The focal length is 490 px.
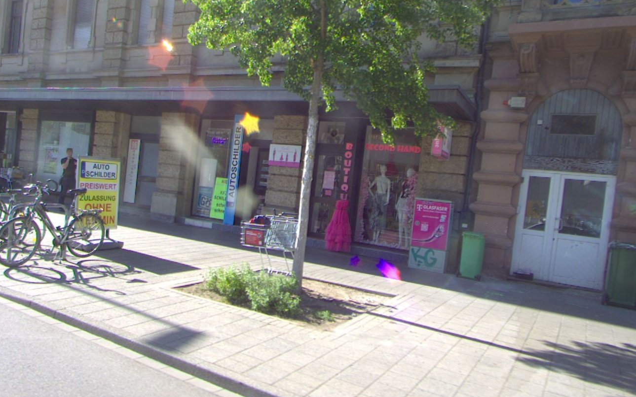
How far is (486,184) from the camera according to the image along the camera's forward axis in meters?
10.0

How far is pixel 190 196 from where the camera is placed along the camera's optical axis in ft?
46.5

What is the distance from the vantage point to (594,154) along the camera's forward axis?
939 centimetres

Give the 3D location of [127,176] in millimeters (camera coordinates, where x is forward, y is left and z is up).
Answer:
(15656, 6216, 697)

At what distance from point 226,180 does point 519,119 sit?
788cm

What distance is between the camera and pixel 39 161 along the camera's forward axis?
17190 millimetres

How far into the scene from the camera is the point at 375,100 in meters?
7.11

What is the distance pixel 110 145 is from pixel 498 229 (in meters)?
11.8

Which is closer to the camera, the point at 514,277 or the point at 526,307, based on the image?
the point at 526,307

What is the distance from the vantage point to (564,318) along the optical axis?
7049mm

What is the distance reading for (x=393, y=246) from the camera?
1147 cm

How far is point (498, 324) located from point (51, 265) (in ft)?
20.9

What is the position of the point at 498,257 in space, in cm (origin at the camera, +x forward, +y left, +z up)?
(987, -359, -114)

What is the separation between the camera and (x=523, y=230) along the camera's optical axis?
9.92m

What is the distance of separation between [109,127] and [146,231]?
17.9 ft

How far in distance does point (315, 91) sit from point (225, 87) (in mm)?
7447

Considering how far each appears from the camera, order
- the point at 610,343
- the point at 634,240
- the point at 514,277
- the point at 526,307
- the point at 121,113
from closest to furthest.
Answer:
the point at 610,343, the point at 526,307, the point at 634,240, the point at 514,277, the point at 121,113

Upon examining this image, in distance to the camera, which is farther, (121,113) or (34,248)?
(121,113)

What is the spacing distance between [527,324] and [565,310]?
1587mm

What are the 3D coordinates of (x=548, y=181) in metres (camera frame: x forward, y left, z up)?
(9.77, -4.51, 0.31)

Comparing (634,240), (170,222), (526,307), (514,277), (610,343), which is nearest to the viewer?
(610,343)

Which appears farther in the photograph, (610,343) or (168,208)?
(168,208)

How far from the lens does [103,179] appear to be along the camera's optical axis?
29.0ft
